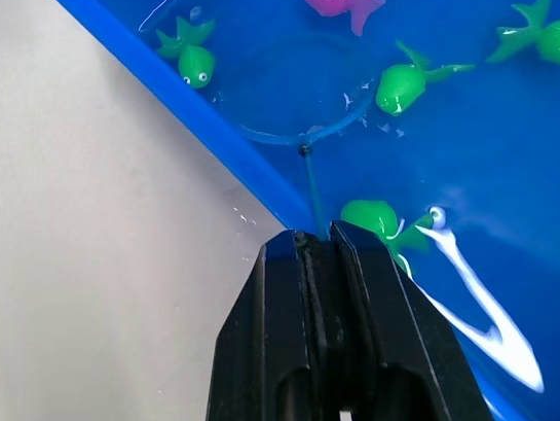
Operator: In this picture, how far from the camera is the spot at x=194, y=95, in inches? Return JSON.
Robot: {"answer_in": 5.0}
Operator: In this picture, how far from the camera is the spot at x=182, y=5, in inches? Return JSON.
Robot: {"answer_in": 8.1}
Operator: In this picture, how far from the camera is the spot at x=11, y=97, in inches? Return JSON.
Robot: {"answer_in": 9.5}
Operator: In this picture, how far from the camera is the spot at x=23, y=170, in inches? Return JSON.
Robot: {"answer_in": 9.0}
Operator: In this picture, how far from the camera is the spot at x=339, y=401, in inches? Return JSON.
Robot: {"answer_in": 2.4}
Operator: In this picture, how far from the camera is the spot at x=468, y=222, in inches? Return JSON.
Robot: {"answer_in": 6.0}
